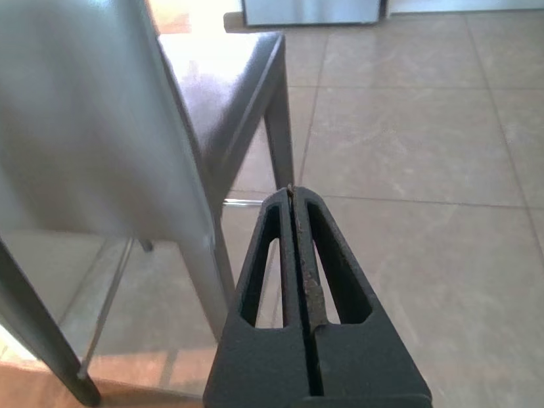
[request] How far does the camera sit from the tiled floor @ (x=426, y=148)? Reply in plain English.
[reply] Depth: 1.330 m.
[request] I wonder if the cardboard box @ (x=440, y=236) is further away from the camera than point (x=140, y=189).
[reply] No cardboard box in view, so I can't say.
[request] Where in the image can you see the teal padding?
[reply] I'd need a view that shows the teal padding, and this one doesn't.
[request] Tell me: point (x=400, y=269) or point (x=213, y=213), which is nearer the camera? Reply in plain English.
[reply] That would be point (x=213, y=213).
